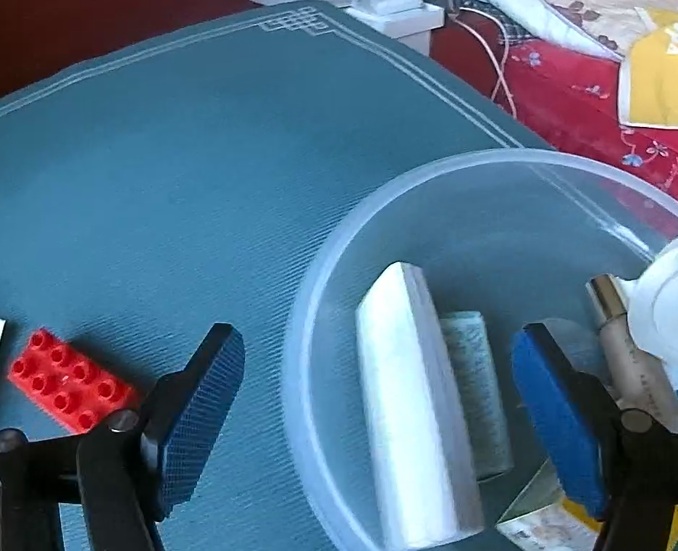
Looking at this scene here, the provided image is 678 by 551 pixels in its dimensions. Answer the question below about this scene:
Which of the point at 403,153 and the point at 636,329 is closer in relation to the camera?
the point at 636,329

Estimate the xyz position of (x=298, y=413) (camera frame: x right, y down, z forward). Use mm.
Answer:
(-14, 45, 141)

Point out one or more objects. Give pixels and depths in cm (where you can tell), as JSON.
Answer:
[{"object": "clear round bowl", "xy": [354, 238]}, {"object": "red brick", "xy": [72, 379], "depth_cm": 16.0}, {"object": "white box", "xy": [419, 426], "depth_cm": 13.2}]

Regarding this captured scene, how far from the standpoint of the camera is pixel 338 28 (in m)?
0.412

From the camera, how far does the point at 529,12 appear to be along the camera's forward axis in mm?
1066

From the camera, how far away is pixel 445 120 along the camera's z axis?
29.9cm

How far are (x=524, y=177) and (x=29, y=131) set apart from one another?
0.390 m

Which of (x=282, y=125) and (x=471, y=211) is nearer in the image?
(x=471, y=211)

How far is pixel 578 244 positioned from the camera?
0.212m

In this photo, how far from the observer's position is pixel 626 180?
19.5 cm

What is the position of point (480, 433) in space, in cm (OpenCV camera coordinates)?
(4.7, 5.6, 14.2)

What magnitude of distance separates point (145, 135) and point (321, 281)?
212 mm

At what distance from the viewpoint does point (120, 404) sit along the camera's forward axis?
6.15 inches

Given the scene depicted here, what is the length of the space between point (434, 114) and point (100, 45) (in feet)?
3.313

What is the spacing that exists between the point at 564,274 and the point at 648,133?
1042mm

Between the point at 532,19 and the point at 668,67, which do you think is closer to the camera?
the point at 668,67

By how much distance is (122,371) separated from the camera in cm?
18.4

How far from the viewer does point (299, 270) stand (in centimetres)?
21.9
